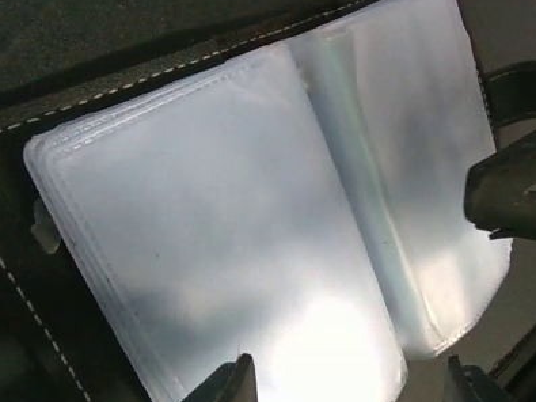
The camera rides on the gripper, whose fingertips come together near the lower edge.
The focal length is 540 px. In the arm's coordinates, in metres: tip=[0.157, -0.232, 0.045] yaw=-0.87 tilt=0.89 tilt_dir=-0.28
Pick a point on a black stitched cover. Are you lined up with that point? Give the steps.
Black stitched cover: at (67, 308)
Spot straight below the gripper: (258, 359)
Gap right in the picture ≈ -0.034 m
Gap up in the picture ≈ 0.013 m
Picture right, in the arm's axes = (cos(yaw), sin(yaw)) = (cos(-0.87), sin(-0.87)) = (0.645, -0.764)
Picture up, in the arm's axes = (-sin(yaw), cos(yaw)) = (0.764, 0.645)
Move = gap right * picture right + gap up * picture up = -0.034 * (0.645, -0.764) + 0.013 * (0.764, 0.645) = (-0.012, 0.034) m
Goal = tip + move = (0.157, -0.232) + (-0.012, 0.034) = (0.145, -0.198) m
Distance to move = sqrt((-0.012)^2 + 0.034^2) = 0.036 m
Lined up (within 0.02 m)? 0.036 >= 0.02, so no
